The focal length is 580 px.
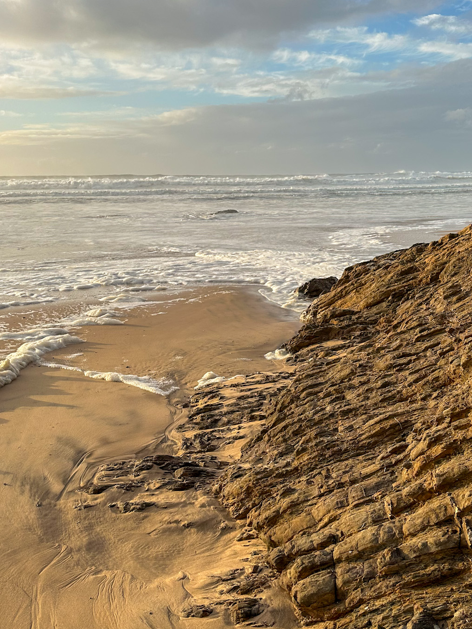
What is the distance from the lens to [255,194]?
61002 mm

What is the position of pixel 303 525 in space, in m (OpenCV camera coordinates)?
(0.65, 2.00, 5.45)

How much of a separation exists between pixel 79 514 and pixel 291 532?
3033 millimetres

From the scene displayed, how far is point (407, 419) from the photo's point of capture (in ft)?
18.5

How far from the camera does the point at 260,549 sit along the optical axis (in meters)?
6.00

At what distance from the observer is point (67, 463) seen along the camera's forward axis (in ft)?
28.0

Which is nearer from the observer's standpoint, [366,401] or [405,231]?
[366,401]

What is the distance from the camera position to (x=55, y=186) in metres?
72.7

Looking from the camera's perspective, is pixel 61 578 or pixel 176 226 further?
pixel 176 226

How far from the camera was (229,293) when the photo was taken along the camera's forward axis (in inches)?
708

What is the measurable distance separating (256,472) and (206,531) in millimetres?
871

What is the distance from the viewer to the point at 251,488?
21.8 ft

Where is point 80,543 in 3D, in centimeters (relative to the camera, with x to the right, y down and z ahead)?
(-177, 263, 679)

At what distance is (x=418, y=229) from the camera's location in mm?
30581

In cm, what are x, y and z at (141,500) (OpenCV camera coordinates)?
(-118, 234, 741)

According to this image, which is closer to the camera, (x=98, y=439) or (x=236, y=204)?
(x=98, y=439)

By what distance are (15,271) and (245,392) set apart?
14855mm

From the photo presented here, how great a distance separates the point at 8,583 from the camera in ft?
20.3

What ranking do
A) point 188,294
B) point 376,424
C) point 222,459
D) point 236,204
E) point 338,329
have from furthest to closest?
point 236,204 → point 188,294 → point 338,329 → point 222,459 → point 376,424

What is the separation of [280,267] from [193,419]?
13370 mm

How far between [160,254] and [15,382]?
1481 centimetres

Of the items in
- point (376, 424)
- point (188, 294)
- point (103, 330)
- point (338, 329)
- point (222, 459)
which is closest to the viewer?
point (376, 424)

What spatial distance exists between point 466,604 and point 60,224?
119 ft
